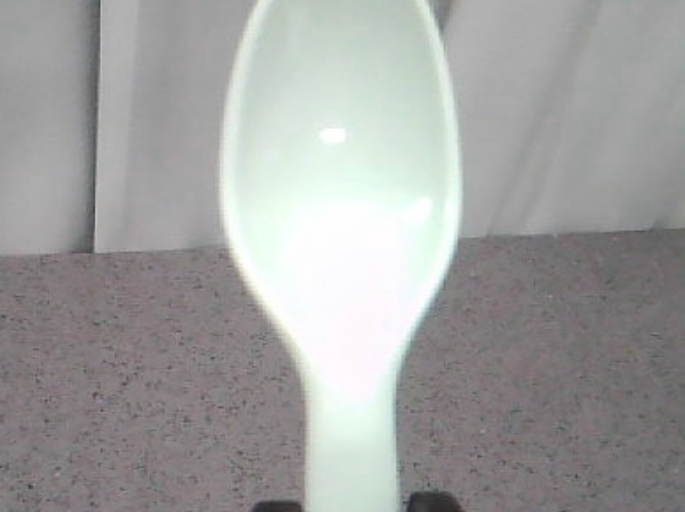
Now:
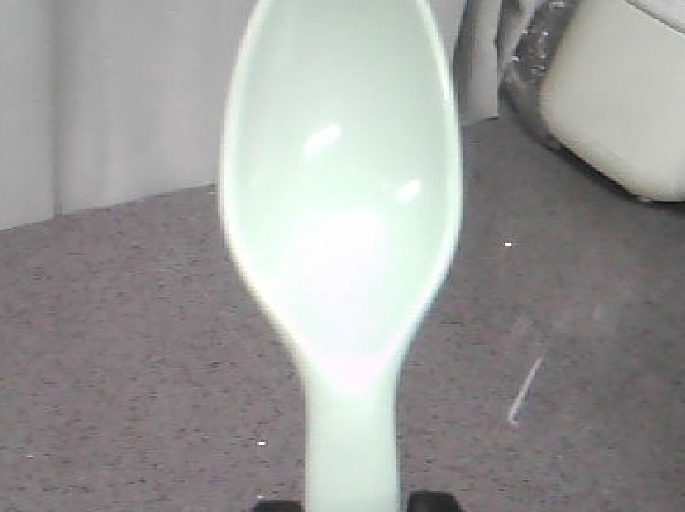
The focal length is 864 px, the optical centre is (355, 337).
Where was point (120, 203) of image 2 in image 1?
[541, 235]
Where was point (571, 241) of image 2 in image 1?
out of view
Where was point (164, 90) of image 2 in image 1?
[611, 144]
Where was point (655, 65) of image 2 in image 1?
out of view
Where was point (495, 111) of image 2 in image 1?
out of view
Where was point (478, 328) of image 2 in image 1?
out of view
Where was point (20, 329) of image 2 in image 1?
[469, 325]
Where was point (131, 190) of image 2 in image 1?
[551, 226]
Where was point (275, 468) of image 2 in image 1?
out of view
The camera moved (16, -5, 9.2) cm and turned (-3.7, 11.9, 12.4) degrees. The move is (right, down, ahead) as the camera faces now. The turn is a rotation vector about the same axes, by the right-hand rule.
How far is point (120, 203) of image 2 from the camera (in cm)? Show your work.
In image 1: (541, 235)
Lens distortion: small
Without the rotation = (541, 235) rotated by (3.7, -11.9, -12.4) degrees = (329, 163)
Disparity in x = 329 - 120 = 209 px
Pixels from centre = 329 - 355 = -26 px
Depth = (focal length × move right - pixels from centre × move ahead) / disparity = (864 × 16 - (-26) × 9.2) / 209 = (13824 - (-239.2)) / 209 = 14063.2 / 209 = 67.3 cm
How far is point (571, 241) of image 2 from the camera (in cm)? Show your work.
In image 1: out of view, so can't triangulate
Depth by eye ≈ 76.1 cm
